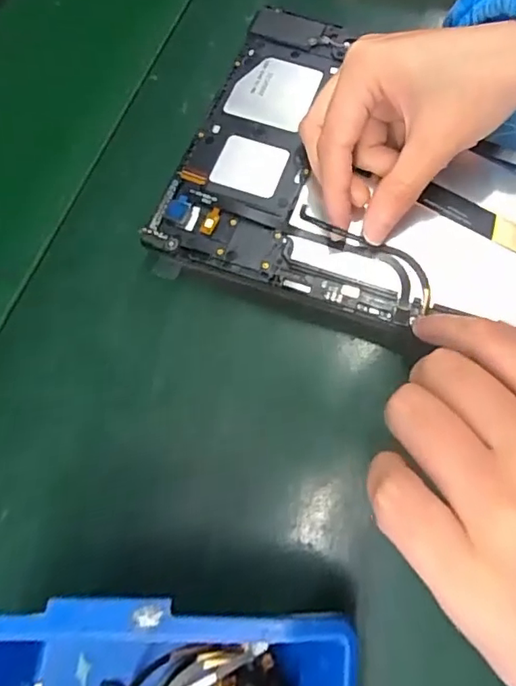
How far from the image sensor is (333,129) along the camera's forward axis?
0.212m

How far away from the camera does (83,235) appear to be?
0.288 meters

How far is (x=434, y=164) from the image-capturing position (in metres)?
0.210

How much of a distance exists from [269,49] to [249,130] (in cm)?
5.3

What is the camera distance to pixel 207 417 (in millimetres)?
266

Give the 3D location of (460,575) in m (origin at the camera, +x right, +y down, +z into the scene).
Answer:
(0.055, 0.055, 0.159)

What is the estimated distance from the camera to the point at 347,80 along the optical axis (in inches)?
7.91

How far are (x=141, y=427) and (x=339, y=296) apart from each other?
100 millimetres

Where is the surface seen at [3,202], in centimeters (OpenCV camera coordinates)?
(-13.2, -8.3, 31.2)

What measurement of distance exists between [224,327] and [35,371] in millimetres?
83

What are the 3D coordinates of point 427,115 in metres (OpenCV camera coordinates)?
(0.070, -0.094, 0.200)

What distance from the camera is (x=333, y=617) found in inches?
8.00

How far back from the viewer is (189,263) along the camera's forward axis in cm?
25.6

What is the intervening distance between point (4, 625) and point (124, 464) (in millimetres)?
69

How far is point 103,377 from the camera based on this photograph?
276mm

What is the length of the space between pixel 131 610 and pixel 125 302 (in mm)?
124

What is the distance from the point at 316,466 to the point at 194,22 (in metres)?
0.257

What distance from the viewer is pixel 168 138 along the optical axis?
29.4 cm
